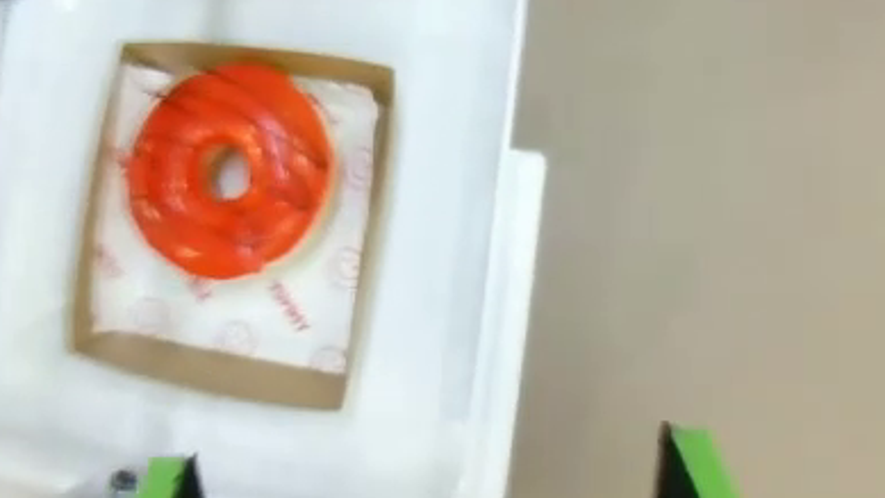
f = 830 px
- the red donut - width (centimeters): 9.2
- camera range to the red donut (centimeters): 34.1
